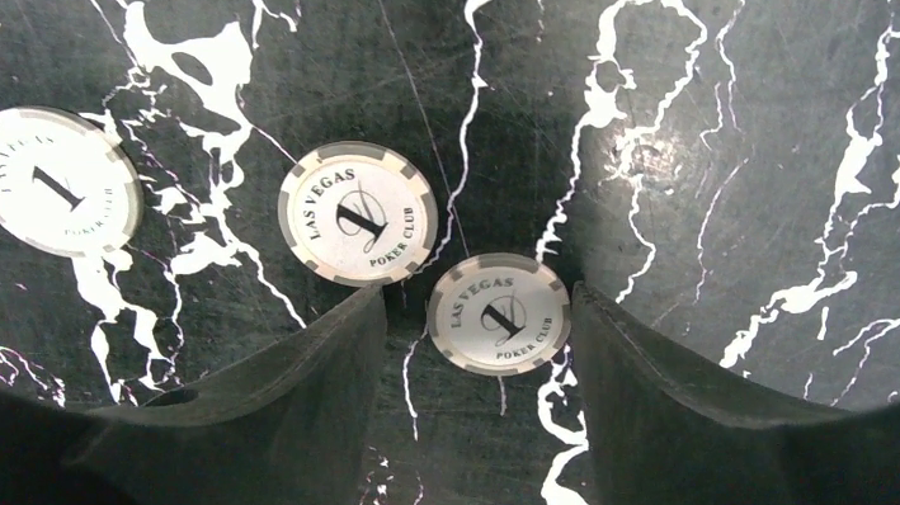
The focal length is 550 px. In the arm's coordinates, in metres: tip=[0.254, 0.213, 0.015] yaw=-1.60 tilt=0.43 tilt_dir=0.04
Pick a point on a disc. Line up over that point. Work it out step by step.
Disc: pixel (499, 326)
Spot straight below the gripper: (476, 295)
Error right in the image ≈ 0.006 m
Error up in the image ≈ -0.011 m
Image right, in the arm's axes = (cos(yaw), sin(yaw)) = (cos(-1.60), sin(-1.60)) = (-0.029, -1.000)
Image up, in the arm's axes = (-sin(yaw), cos(yaw)) = (1.000, -0.029)
Move = error right × image right + error up × image up = 0.006 × (-0.029, -1.000) + (-0.011) × (1.000, -0.029) = (-0.011, -0.006) m
New position = tip + move = (0.254, 0.213) + (-0.011, -0.006) = (0.243, 0.207) m
Distance to move = √((-0.011)² + (-0.006)²) = 0.013 m
Lined up before the move (within 0.02 m)? 0.013 < 0.02, so yes
